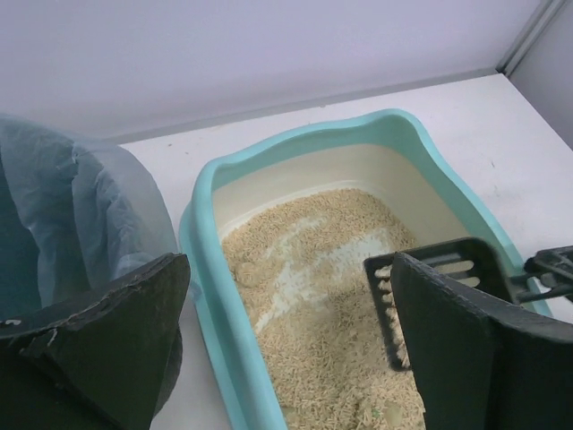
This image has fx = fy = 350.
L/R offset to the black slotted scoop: 15.6 cm right.
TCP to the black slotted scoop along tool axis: 8.5 cm.
